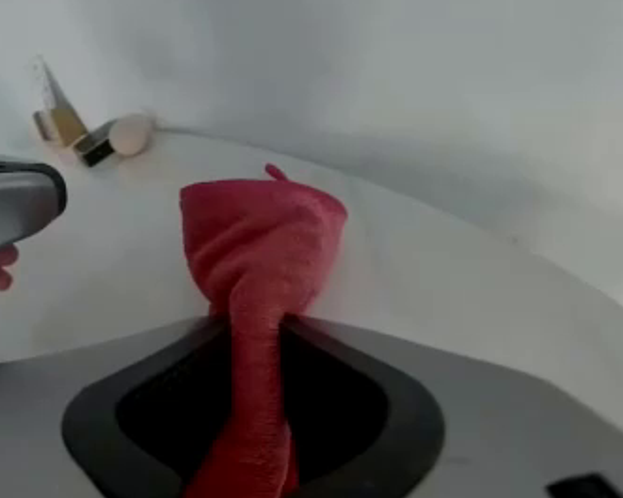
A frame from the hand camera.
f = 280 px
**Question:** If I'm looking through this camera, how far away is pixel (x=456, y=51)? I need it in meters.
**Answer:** 0.136 meters.

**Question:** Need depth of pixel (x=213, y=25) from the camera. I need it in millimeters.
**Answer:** 161 millimeters.

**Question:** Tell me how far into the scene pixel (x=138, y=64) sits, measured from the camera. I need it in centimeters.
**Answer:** 21.0 centimeters.

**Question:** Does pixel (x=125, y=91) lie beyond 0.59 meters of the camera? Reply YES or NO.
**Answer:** NO.

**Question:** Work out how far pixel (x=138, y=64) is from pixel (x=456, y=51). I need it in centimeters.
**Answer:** 28.3 centimeters.

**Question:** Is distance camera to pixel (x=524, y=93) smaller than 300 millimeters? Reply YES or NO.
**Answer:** YES.

